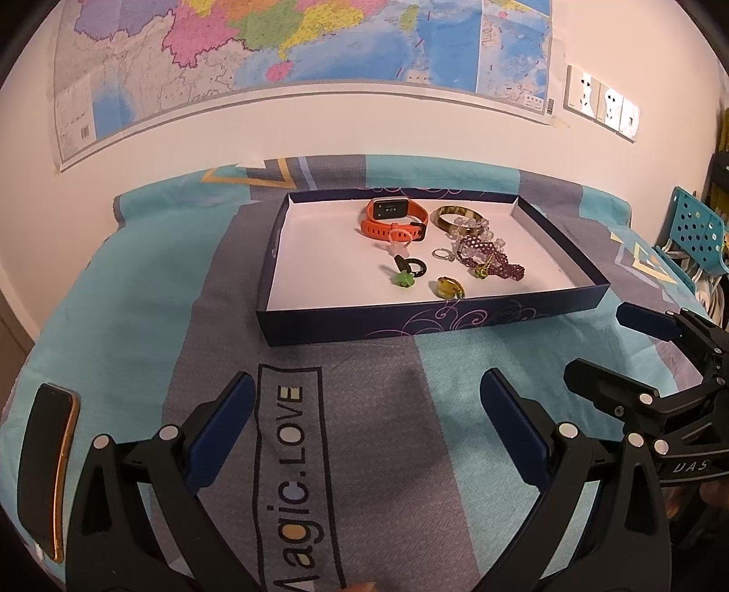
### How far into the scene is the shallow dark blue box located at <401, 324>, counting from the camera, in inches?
6.9 inches

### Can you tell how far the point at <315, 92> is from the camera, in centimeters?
30.0 centimeters

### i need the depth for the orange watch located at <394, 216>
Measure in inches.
11.8 inches

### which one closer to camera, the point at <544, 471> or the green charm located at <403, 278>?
The point at <544, 471>

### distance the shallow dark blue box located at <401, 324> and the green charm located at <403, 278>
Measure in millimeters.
50 millimeters

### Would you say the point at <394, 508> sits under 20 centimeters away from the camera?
Yes

